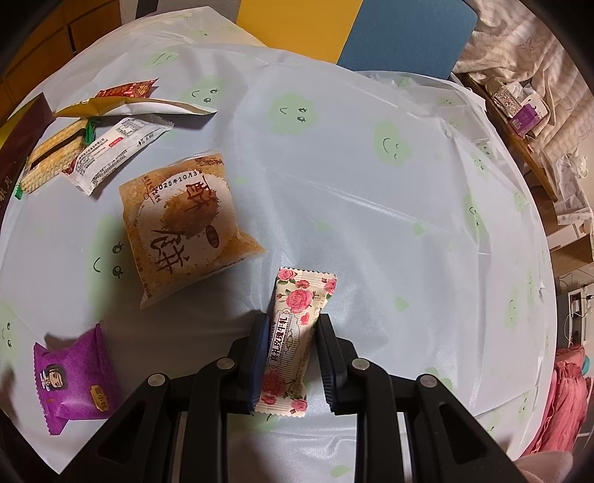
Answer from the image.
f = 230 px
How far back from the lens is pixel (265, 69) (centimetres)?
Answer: around 18.4 cm
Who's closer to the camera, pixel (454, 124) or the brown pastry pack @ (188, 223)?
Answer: the brown pastry pack @ (188, 223)
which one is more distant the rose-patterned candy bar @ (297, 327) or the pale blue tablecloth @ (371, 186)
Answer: the pale blue tablecloth
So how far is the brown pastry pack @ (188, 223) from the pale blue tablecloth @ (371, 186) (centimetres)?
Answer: around 13.3 cm
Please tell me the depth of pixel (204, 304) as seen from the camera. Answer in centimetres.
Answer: around 11.3 cm
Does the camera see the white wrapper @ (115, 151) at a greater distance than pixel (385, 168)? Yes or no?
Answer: no
